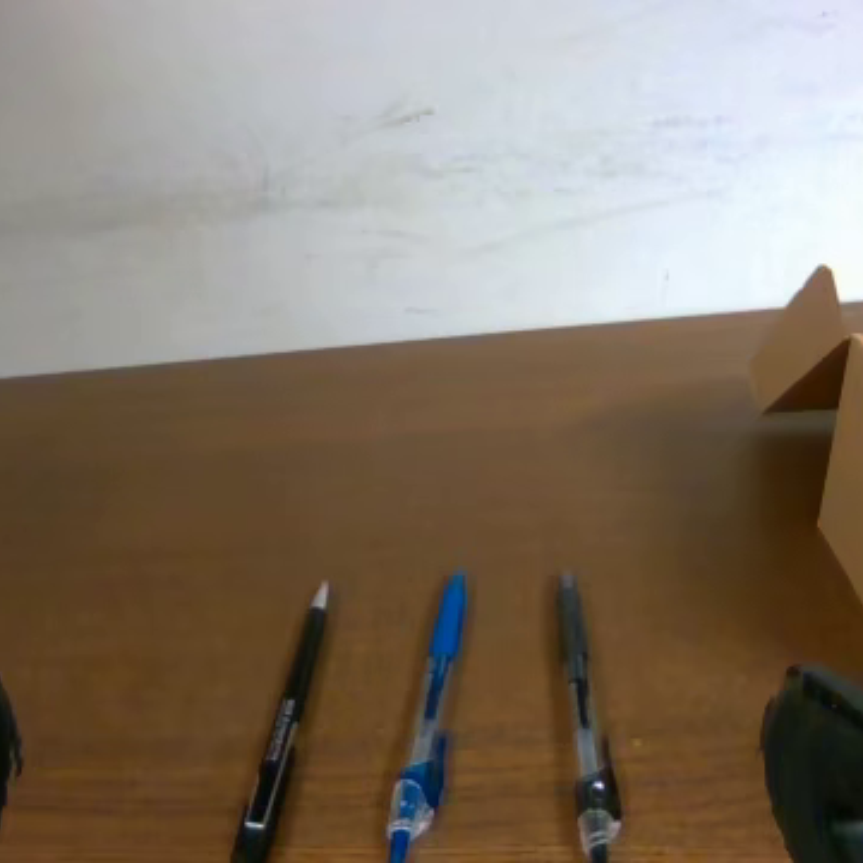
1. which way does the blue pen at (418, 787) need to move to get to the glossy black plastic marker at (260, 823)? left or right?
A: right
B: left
B: left
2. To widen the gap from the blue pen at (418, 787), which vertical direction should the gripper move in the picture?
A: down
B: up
B: up
